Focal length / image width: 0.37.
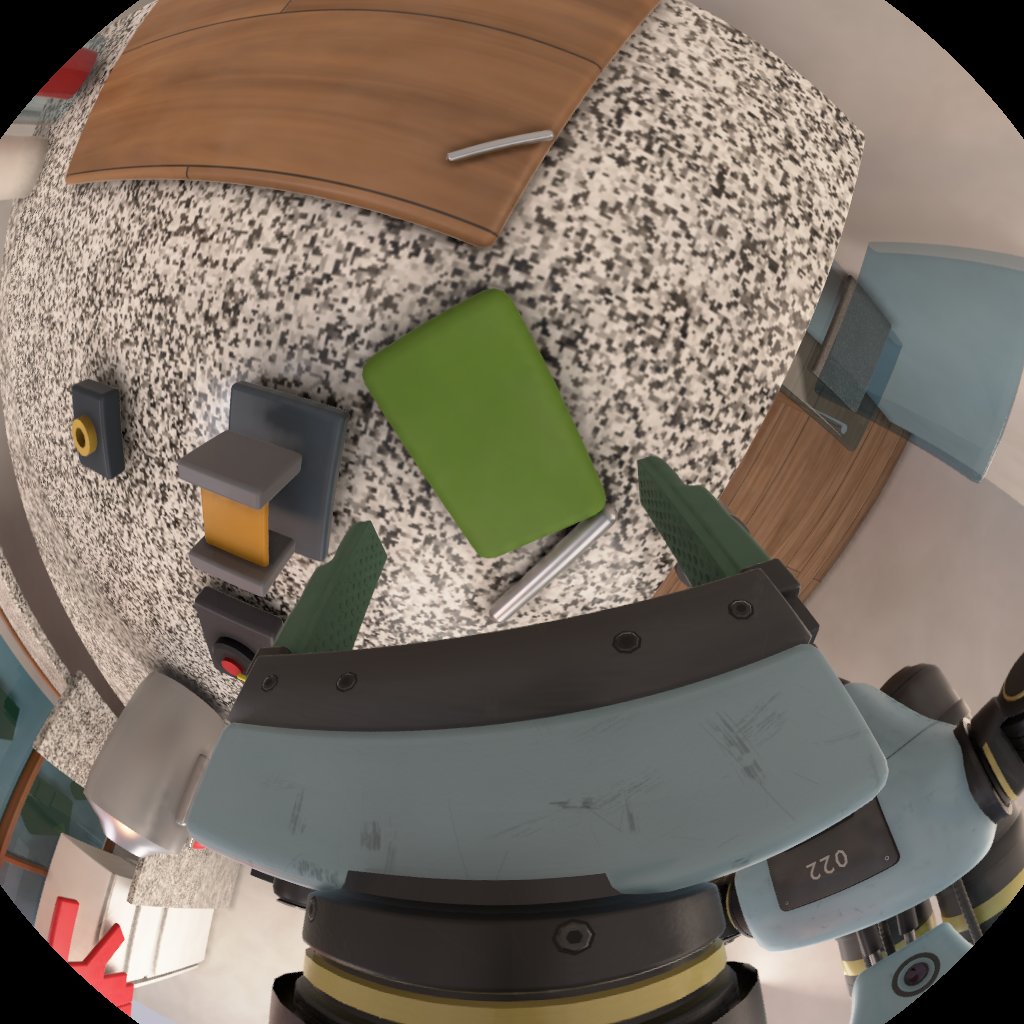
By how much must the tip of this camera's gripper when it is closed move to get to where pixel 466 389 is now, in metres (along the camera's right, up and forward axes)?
(-0.022, 0.068, 0.052)

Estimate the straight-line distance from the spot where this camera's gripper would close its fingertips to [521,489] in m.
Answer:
0.09

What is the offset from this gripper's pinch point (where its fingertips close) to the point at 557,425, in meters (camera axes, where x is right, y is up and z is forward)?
(0.030, 0.050, 0.064)

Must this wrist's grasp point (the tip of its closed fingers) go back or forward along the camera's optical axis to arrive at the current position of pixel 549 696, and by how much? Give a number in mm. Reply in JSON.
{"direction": "back", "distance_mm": 101}

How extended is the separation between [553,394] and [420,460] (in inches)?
3.49

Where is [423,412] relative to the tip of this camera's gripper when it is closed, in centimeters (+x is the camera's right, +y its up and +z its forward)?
(-4.8, 5.7, 5.8)

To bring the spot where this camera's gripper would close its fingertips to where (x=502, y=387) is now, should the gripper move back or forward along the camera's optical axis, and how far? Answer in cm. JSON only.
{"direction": "forward", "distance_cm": 5.2}

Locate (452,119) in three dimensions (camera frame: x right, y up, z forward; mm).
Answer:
(-33, 217, 129)

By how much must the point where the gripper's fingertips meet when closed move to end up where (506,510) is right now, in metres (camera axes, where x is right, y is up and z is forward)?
(0.000, 0.000, 0.091)

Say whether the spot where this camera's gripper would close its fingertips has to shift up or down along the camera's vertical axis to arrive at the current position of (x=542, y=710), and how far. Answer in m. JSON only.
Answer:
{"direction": "down", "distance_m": 0.029}

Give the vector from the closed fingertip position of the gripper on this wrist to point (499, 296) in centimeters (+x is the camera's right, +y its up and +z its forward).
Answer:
(-0.4, 11.5, 2.9)

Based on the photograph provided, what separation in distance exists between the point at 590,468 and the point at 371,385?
142 mm

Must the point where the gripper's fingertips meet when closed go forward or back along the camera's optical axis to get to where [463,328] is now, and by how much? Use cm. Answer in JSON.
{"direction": "forward", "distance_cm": 3.5}

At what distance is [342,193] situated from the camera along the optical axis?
0.488 ft

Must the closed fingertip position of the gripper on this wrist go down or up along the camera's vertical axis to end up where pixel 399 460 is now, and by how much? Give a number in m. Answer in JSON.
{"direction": "up", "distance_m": 0.035}

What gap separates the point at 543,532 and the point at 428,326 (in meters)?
0.15

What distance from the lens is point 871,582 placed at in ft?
4.06

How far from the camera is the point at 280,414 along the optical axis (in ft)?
0.67

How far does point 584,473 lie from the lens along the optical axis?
23.3cm

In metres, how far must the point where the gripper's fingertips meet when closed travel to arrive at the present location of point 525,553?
0.14
